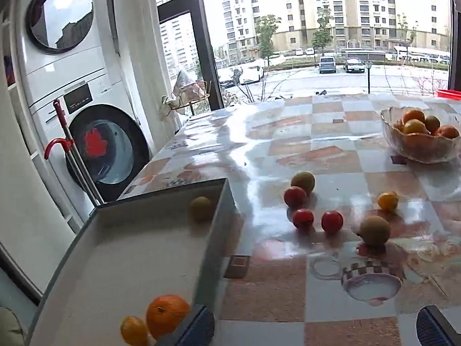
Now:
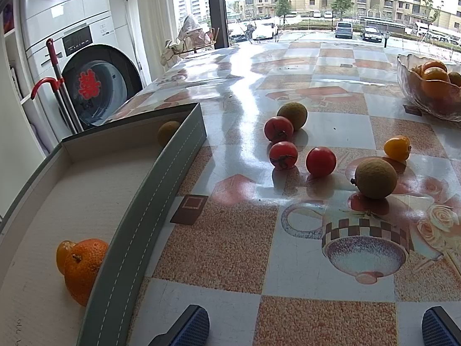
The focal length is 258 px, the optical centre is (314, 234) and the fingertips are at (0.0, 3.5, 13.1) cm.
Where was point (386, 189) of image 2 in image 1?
[383, 238]
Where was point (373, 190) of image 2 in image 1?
[373, 239]
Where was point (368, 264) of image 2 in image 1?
[375, 292]
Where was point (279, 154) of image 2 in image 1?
[301, 219]
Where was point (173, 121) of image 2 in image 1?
[206, 196]
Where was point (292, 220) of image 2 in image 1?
[318, 267]
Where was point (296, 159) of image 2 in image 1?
[313, 221]
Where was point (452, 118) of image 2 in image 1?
[432, 161]
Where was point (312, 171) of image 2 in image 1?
[326, 229]
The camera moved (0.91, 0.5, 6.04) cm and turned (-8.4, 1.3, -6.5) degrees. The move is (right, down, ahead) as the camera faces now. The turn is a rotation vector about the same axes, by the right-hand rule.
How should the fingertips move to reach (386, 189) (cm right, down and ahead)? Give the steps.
Match in image 1: (383, 238)
Lens distortion: small
With the camera's turn undone = (383, 238) rotated by (8.4, -1.3, 6.5) degrees = (378, 208)
Disparity in y = 208 - 189 = 19 px
Pixels from centre = 208 - 234 = -26 px
Depth = (focal length * move down - pixels from centre * move ahead) / disparity = (258 * 0.5 - (-26) * 6.04) / 19 = (129 - (-157.04)) / 19 = 286.04 / 19 = 15.1 cm
Right of the camera ≈ 4.4 cm
Down from the camera ≈ -2.7 cm
From the fingertips = (right, down, depth) - fingertips = (4.4, -2.7, 15.1) - (0.0, 3.5, 13.1) = (4.4, -6.2, 2.0) cm
If I closed now, would that point be between the fingertips? no
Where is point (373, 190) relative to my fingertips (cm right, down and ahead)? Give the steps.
Match in image 1: (373, 239)
Lens distortion: too large to triangulate
Depth by eye ≈ 15.1 cm
Right of the camera = (x - centre x) * depth / focal length = (373 - 314) * 15.1 / 258 = 3.5 cm
Down from the camera = (y - centre y) * depth / focal length = (190 - 234) * 15.1 / 258 = -2.6 cm
From the fingertips = (right, down, depth) - fingertips = (3.5, -2.6, 15.1) - (0.0, 3.5, 13.1) = (3.5, -6.1, 2.0) cm
If I closed now, would that point be between the fingertips? no
